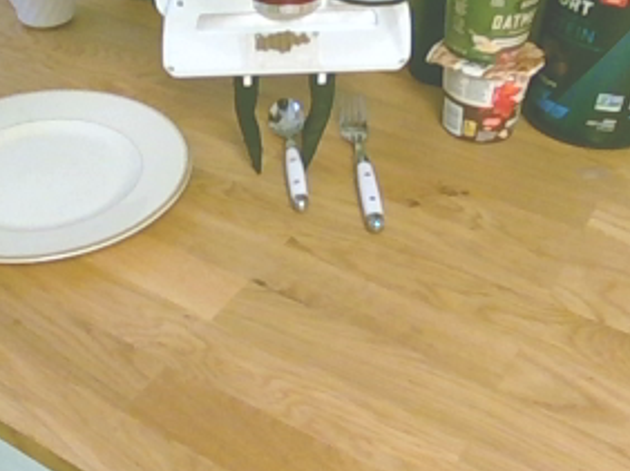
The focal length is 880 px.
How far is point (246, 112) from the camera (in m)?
0.733
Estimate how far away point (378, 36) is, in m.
0.686
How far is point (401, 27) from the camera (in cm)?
67.7
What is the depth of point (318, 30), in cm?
68.3
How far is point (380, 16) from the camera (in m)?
0.676
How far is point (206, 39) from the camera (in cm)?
68.8
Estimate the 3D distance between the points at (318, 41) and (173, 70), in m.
0.118
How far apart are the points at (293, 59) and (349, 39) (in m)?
0.046
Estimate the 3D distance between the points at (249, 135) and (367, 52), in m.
0.122
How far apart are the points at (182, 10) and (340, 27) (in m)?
0.124
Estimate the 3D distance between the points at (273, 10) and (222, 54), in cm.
5.8
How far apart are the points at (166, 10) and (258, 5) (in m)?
0.071
